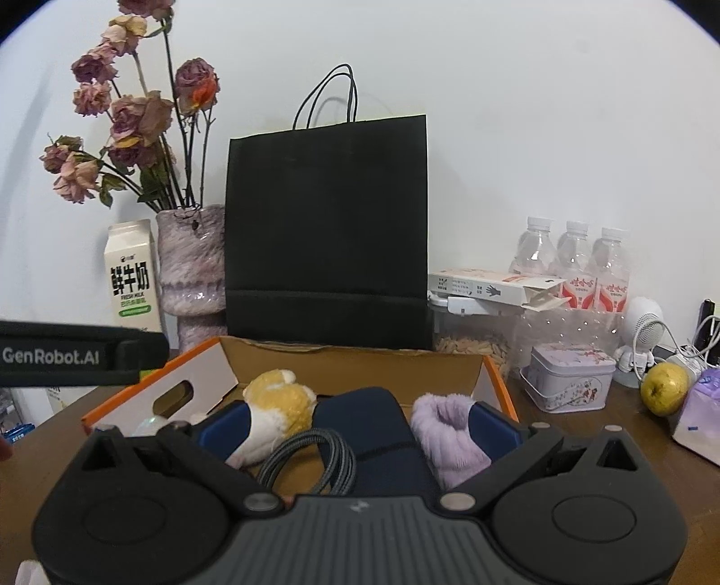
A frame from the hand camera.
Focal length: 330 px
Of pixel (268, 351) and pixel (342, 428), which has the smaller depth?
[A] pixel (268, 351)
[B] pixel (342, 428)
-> B
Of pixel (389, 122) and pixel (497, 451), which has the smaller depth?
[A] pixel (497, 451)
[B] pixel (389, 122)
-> A
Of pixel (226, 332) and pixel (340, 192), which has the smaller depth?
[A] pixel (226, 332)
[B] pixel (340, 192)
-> B
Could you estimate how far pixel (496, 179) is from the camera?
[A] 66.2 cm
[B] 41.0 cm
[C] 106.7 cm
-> B
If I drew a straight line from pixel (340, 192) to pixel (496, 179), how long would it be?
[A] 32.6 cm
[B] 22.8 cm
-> B
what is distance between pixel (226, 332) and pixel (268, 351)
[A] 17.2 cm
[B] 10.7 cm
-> B
